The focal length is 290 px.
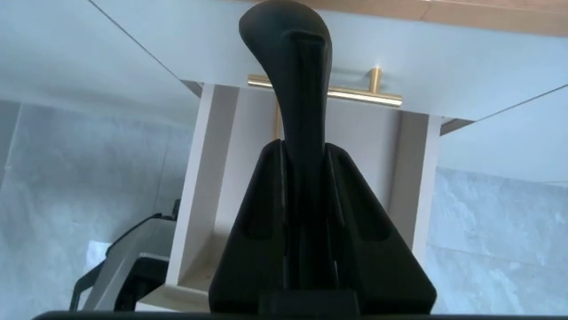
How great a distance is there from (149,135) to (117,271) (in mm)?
483

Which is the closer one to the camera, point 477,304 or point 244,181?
point 244,181

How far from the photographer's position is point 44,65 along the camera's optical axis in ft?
1.398

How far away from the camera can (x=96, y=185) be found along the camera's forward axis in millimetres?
1023

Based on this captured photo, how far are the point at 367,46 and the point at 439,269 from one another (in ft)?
2.988

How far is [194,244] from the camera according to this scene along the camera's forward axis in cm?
47.2

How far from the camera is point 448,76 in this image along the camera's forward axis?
0.282 metres

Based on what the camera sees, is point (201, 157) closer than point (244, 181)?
Yes

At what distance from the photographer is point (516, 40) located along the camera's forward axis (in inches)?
8.16

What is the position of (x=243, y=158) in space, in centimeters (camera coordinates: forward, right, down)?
(58.2, -7.6, -0.1)

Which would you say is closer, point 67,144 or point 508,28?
point 508,28

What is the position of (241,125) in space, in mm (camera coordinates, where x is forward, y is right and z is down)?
(584, -80, -67)

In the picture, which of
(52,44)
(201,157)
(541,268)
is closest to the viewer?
(52,44)

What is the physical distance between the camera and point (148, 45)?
0.303 m

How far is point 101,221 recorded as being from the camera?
39.80 inches

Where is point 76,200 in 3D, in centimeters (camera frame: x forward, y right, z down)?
(102.0, -72.4, 14.6)

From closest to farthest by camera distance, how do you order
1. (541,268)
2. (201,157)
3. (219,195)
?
(201,157)
(219,195)
(541,268)

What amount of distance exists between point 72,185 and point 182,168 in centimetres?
40.4

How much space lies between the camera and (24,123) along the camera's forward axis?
41.26 inches

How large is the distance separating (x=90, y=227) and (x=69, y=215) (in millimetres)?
85

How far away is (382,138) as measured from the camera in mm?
582

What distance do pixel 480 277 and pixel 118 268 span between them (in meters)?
1.055

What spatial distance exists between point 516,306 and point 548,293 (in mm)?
97
